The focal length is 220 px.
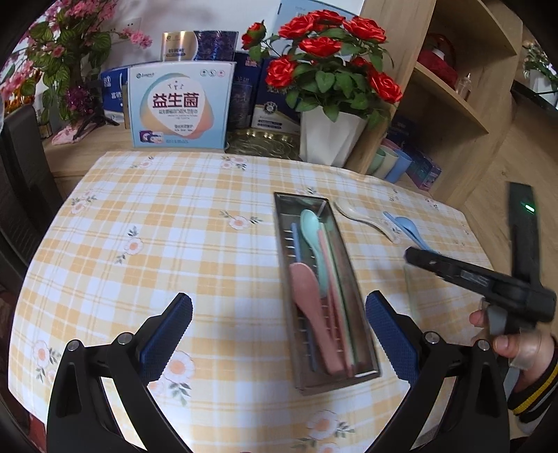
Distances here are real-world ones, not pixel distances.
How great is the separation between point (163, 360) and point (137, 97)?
57.7cm

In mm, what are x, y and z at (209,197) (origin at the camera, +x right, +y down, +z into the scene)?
(-119, -60, 361)

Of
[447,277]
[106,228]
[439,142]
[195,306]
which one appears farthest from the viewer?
[439,142]

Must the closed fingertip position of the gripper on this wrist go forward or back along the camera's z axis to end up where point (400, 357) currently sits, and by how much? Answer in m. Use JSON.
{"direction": "back", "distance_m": 0.065}

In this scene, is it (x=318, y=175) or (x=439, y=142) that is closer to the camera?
(x=318, y=175)

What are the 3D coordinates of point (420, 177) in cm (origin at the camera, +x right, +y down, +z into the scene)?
(55.1, -21.0, 67.8)

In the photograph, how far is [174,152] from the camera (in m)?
0.436

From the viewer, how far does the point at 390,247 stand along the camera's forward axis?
379 mm

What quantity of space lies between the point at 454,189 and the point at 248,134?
2.437ft

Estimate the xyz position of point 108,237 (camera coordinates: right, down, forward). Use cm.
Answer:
(-26.1, 0.9, 25.5)

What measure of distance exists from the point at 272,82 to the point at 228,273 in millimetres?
358

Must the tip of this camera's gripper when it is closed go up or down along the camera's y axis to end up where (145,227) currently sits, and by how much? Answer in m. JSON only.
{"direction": "up", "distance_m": 0.041}

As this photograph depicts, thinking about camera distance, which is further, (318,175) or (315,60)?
(318,175)

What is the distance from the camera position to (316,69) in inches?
11.87

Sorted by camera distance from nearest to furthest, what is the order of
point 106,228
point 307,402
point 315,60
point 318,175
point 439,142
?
1. point 307,402
2. point 106,228
3. point 315,60
4. point 318,175
5. point 439,142

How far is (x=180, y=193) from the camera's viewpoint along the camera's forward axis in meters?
0.351

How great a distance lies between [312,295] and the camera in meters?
0.253

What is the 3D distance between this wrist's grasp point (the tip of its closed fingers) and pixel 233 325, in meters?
0.131

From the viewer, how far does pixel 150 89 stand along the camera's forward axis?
1.203 feet

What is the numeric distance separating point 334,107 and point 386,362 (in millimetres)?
444

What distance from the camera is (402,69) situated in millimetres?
310

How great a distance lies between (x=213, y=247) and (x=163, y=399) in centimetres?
21.4

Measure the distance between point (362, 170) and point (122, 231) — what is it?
543 millimetres

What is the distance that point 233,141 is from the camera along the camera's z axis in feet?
1.832

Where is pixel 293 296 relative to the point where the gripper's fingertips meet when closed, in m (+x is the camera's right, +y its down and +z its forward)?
(0.017, 0.036, 0.097)

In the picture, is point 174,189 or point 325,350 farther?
point 174,189

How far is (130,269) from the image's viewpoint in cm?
23.6
